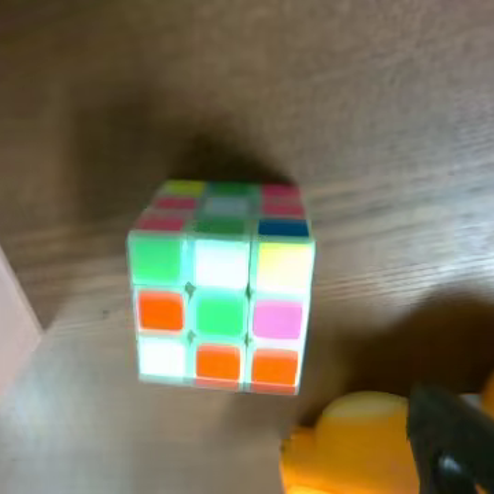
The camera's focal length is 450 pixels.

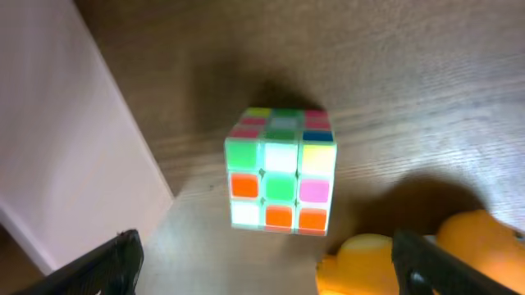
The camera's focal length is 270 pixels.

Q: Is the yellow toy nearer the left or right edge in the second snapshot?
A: right
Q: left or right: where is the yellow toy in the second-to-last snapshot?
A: right
